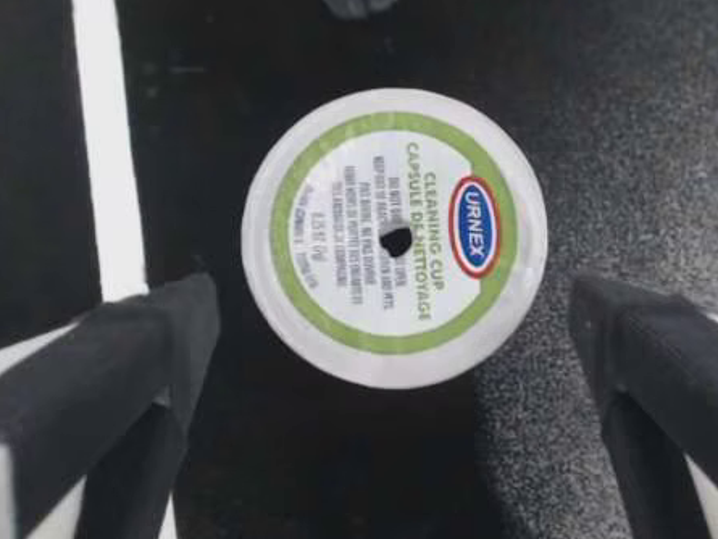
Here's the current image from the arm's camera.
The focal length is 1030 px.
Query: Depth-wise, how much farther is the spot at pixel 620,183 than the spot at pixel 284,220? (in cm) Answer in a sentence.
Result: The depth of the spot at pixel 620,183 minus the depth of the spot at pixel 284,220 comes out to 3.1 cm.
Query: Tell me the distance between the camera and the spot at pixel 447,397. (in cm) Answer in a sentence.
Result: From where the picture was taken, the spot at pixel 447,397 is about 19.5 cm away.
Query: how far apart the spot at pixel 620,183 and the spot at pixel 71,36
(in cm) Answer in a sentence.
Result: The spot at pixel 71,36 lies at a distance from the spot at pixel 620,183 of about 11.5 cm.
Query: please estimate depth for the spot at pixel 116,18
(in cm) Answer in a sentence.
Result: The spot at pixel 116,18 lies at roughly 21.2 cm from the camera.
